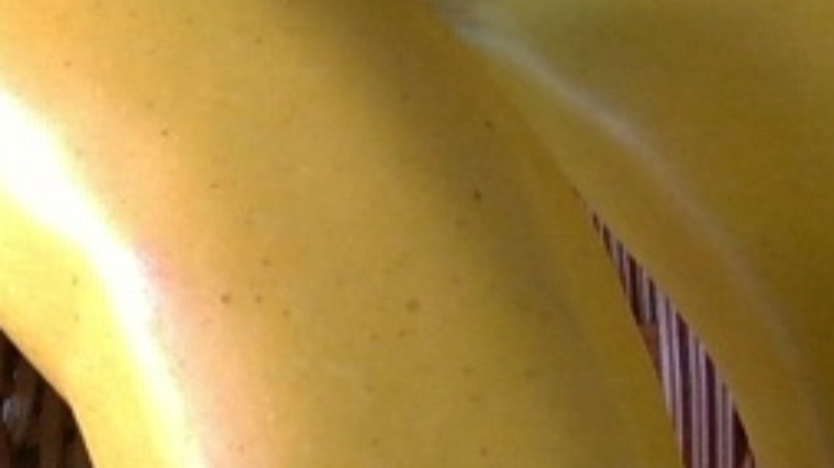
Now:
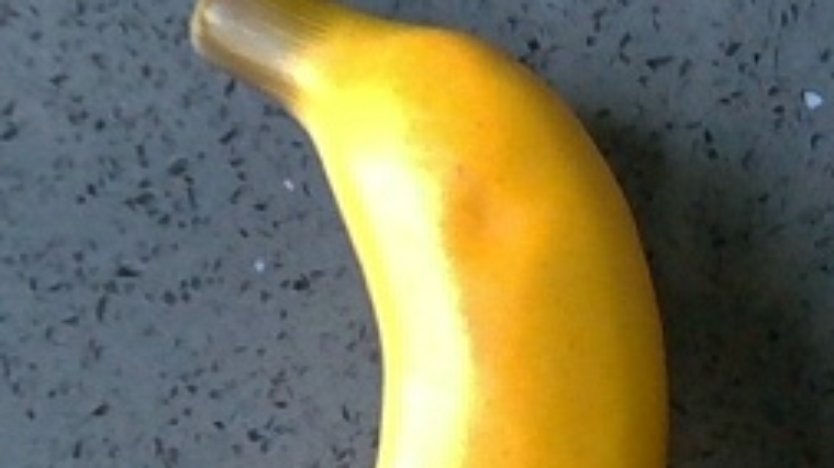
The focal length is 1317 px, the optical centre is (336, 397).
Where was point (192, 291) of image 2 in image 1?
out of view
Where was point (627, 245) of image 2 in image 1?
out of view
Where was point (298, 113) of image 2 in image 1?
out of view
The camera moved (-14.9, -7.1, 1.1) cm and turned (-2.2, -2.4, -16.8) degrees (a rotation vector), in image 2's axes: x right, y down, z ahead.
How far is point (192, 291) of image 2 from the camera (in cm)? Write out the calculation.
Same point in image 1: out of view, so can't triangulate
Depth by eye ≈ 22.0 cm
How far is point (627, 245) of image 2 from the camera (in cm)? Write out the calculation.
Same point in image 1: out of view, so can't triangulate
Depth by eye ≈ 17.4 cm
